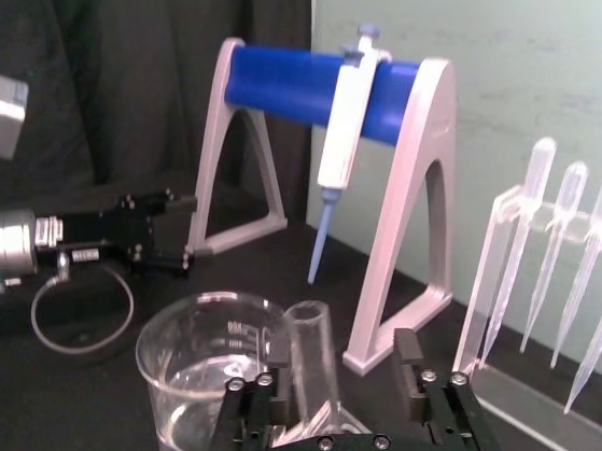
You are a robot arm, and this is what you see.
Looking through the camera, the spot at column 178, row 332 is about 30 centimetres away.
Seen from the camera, the spot at column 75, row 193 lies at a depth of 78 centimetres.
The spot at column 263, row 333 and the spot at column 3, row 307 sit about 35 centimetres from each other.
